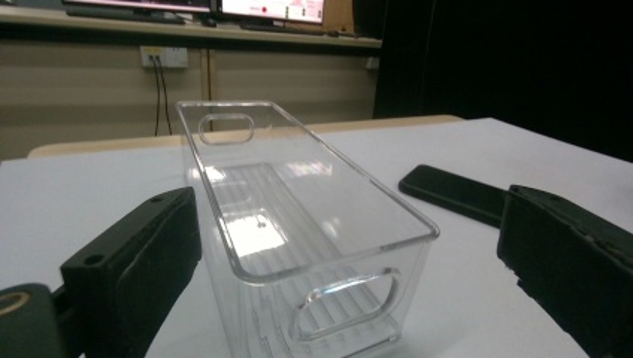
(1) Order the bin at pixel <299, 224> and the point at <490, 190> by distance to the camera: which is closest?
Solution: The bin at pixel <299, 224>.
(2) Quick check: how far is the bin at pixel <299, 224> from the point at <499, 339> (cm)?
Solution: ~16.3cm.
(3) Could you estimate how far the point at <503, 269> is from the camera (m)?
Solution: ~0.252m.
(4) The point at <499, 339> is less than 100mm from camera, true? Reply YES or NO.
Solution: NO.
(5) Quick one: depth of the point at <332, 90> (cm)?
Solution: ~186.3cm.
